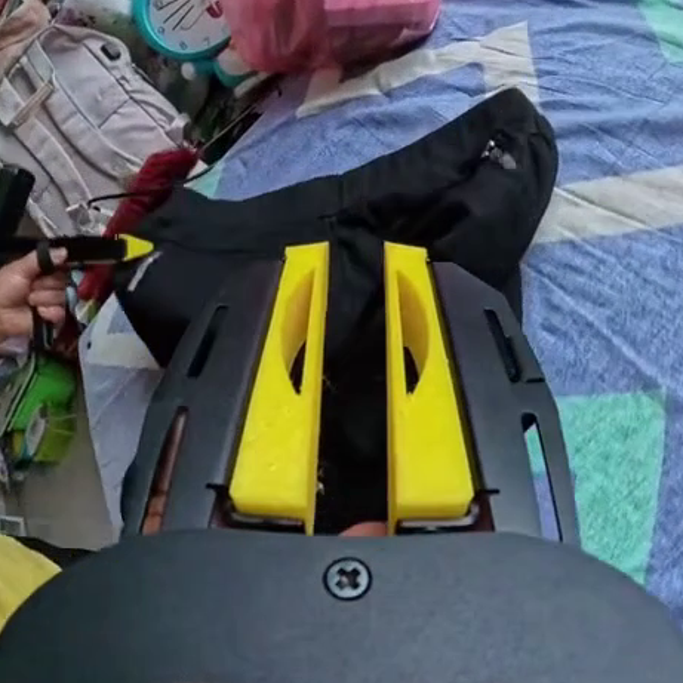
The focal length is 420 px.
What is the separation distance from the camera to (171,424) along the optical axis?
0.075m

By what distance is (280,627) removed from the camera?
0.152ft

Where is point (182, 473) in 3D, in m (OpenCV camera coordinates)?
(-0.026, 0.023, 0.068)

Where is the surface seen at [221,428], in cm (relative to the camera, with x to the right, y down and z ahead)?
(-2.1, 1.6, 7.3)

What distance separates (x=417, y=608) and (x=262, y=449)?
0.036 metres

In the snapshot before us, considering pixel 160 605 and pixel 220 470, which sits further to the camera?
pixel 220 470

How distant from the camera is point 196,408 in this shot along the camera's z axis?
0.251ft

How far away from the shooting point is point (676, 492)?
0.464 ft

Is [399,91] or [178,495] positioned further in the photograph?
[399,91]

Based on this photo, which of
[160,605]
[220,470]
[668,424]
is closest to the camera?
[160,605]

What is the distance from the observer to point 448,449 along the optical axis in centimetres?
7.1

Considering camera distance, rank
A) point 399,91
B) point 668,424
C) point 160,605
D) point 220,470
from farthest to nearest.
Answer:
1. point 399,91
2. point 668,424
3. point 220,470
4. point 160,605

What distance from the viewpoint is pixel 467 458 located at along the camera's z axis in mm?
70

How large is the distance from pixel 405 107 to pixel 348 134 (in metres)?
0.051

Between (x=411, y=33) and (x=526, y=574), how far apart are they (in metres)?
0.387

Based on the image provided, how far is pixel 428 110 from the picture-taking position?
27.3cm

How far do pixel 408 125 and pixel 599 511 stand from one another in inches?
10.70

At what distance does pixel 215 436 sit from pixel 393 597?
0.131 ft

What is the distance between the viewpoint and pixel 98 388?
414mm

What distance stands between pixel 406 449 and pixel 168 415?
44 millimetres

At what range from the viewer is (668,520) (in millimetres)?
140

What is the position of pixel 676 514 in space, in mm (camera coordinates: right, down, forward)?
(139, 81, 139)

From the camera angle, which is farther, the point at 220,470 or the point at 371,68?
the point at 371,68
